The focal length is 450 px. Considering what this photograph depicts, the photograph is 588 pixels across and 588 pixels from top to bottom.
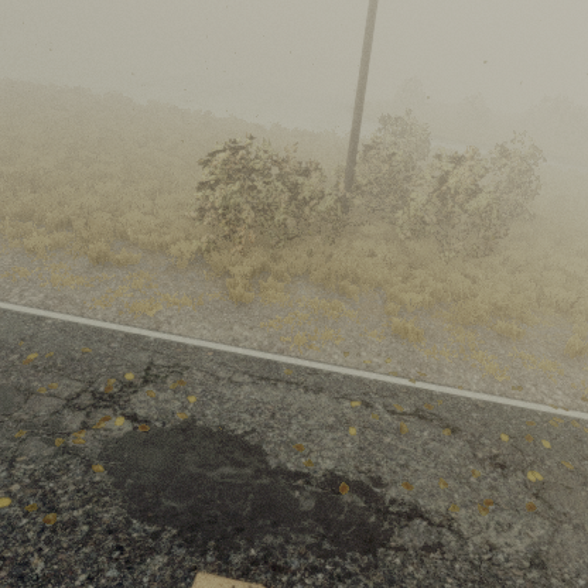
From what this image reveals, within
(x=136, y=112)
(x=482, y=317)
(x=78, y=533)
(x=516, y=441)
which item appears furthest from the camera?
(x=136, y=112)

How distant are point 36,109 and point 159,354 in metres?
20.7

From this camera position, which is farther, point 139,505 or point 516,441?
point 516,441

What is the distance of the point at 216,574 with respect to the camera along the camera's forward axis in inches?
197

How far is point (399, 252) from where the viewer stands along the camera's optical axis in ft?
39.4

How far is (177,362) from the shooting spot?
7779 mm

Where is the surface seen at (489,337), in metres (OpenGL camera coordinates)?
(4.13, -0.88, -9.20)

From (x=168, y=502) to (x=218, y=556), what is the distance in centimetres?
88

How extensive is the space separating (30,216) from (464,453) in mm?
11811

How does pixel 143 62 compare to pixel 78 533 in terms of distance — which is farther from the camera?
pixel 143 62

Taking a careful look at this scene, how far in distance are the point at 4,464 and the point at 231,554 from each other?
295cm

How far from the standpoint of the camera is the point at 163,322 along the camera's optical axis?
29.4ft

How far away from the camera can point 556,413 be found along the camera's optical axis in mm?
7218

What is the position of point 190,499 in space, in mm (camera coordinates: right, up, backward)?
(-1152, -2332, -5689)

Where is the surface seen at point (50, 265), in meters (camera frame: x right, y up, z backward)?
(-5.21, 0.71, -10.50)

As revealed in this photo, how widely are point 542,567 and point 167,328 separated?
22.1 feet

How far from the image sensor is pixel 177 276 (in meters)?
10.5

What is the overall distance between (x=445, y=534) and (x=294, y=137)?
19.5 m

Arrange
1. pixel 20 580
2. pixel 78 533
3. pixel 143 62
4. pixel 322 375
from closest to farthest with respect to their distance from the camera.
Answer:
pixel 20 580 → pixel 78 533 → pixel 322 375 → pixel 143 62

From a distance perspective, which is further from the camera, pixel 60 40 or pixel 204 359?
pixel 60 40

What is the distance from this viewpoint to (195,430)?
21.5ft

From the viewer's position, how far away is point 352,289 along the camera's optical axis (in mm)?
10054
